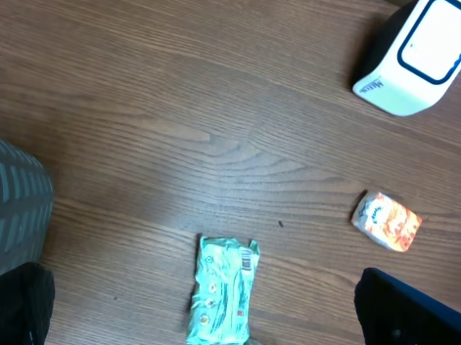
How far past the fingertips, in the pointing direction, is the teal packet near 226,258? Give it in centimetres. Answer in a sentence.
The along-axis distance from the fingertips to the teal packet near 226,258 works out to 21.7 centimetres.
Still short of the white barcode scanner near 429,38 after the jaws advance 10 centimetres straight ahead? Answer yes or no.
yes
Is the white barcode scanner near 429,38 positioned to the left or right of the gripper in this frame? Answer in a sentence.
To center on the white barcode scanner near 429,38, the arm must translate right.
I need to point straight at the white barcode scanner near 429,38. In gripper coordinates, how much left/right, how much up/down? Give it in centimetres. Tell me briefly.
Shift 25.9 centimetres to the right and 4.9 centimetres up.
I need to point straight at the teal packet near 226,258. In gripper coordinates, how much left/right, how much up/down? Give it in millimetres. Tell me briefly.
Shift 30 millimetres to the right and 184 millimetres down.
